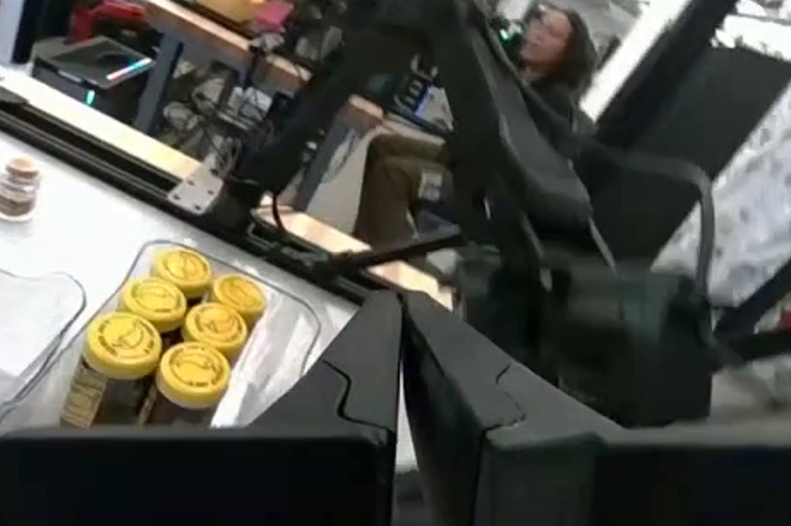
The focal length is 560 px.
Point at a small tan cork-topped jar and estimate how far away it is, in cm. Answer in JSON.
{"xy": [18, 180], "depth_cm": 57.1}
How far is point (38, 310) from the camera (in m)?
0.504
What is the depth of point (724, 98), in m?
2.988
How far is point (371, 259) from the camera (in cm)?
73.7
